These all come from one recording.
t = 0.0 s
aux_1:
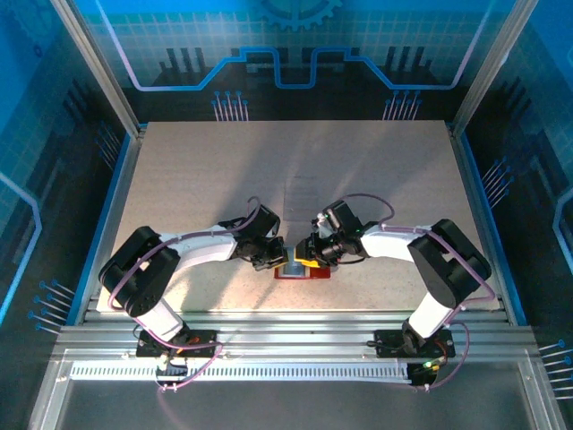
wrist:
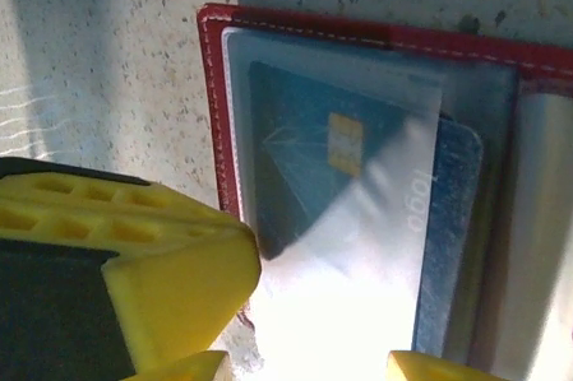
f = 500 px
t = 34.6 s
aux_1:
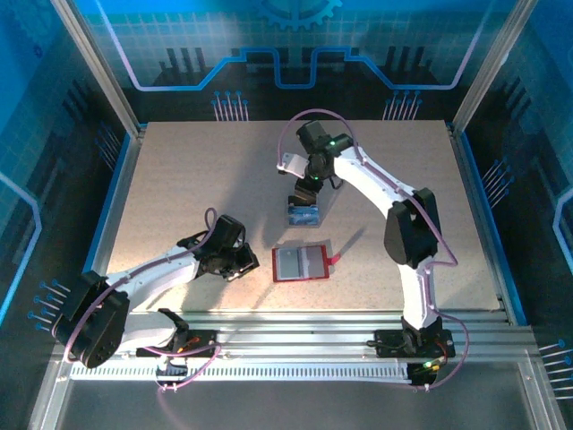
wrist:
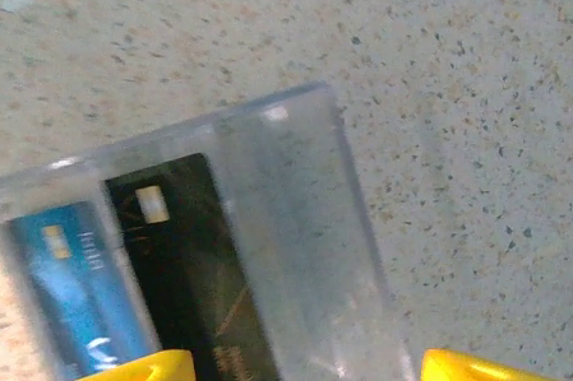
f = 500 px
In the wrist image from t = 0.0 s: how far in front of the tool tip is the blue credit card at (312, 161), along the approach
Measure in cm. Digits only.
2.6
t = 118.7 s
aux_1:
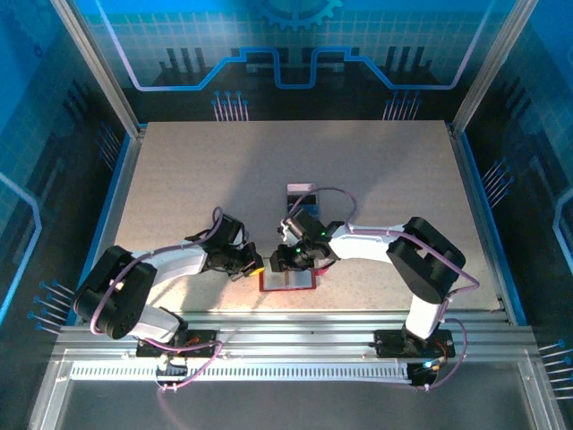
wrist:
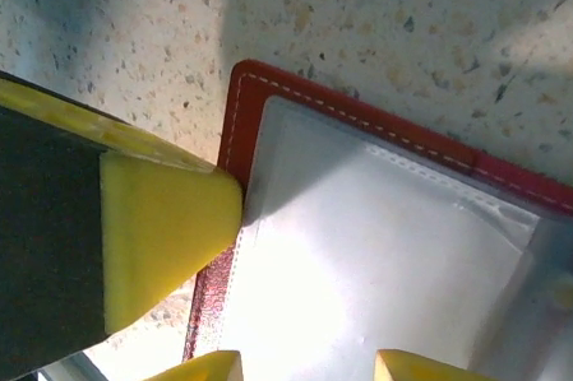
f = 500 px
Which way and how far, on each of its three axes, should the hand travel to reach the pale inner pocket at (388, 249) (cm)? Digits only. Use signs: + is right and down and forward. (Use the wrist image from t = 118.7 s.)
+1.6, -1.8, +1.5
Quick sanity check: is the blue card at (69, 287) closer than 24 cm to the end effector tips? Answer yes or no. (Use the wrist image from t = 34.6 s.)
Yes.
